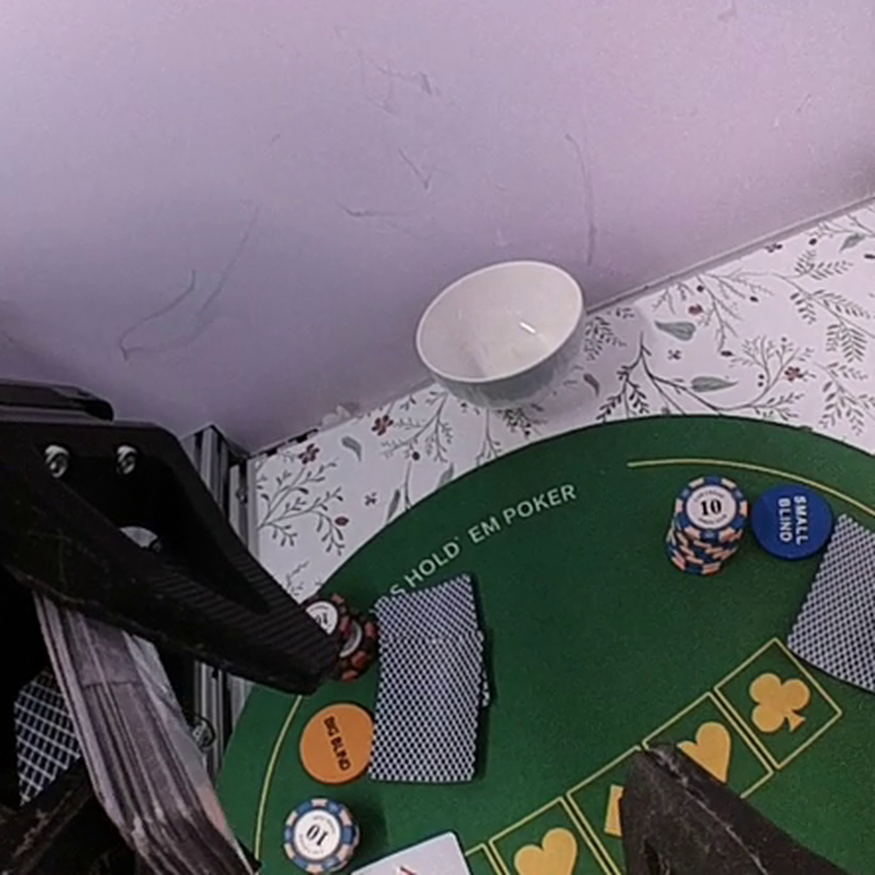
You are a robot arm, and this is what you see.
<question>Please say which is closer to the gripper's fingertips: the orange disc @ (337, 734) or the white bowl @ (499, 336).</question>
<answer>the orange disc</answer>
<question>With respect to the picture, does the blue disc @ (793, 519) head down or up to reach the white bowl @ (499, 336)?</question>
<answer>up</answer>
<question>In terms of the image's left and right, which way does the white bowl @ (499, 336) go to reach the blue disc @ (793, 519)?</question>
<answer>right</answer>
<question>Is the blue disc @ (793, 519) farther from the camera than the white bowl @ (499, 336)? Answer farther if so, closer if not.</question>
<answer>closer</answer>
